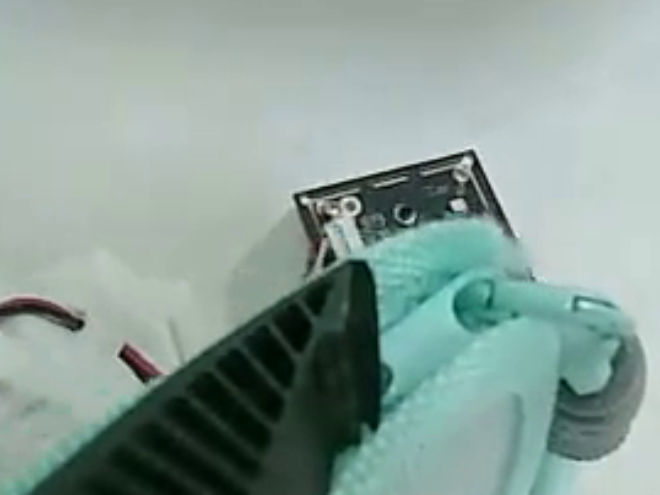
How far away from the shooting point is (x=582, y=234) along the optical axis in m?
0.30

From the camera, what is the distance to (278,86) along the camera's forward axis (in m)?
0.32

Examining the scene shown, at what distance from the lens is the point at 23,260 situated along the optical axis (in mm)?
316

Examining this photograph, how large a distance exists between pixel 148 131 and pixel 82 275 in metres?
0.04

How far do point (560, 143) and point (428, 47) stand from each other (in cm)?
4.8

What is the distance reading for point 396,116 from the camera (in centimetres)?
31.4

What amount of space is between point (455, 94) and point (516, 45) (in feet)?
0.08

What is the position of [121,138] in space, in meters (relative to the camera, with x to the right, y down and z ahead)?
(-0.059, -0.031, 0.323)

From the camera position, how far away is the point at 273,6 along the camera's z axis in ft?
1.08

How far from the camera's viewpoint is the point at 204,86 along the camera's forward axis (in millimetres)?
324

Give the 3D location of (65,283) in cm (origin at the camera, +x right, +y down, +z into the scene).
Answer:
(-7.1, 0.9, 31.2)

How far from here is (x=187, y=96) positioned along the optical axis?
1.063 ft

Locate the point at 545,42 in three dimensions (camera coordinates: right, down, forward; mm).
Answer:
(63, -59, 314)

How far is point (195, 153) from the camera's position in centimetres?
31.9

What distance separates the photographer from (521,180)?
0.30 meters
